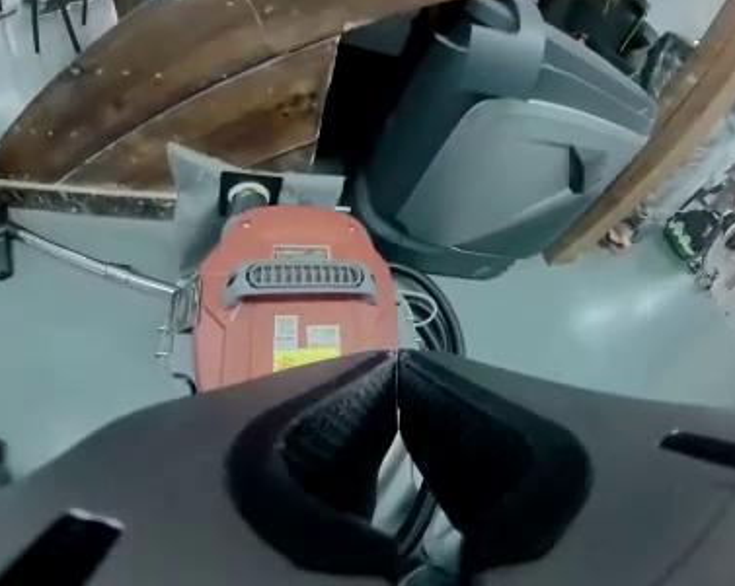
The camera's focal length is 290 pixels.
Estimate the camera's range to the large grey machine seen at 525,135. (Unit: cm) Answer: 44.9 cm.
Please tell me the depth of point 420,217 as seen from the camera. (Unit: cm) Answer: I'd estimate 69.7 cm.
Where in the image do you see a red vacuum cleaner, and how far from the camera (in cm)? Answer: 283,308, 29.0 cm
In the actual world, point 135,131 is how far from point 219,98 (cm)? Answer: I get 22.5 cm.
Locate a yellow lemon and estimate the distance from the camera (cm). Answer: There isn't a yellow lemon in this view.
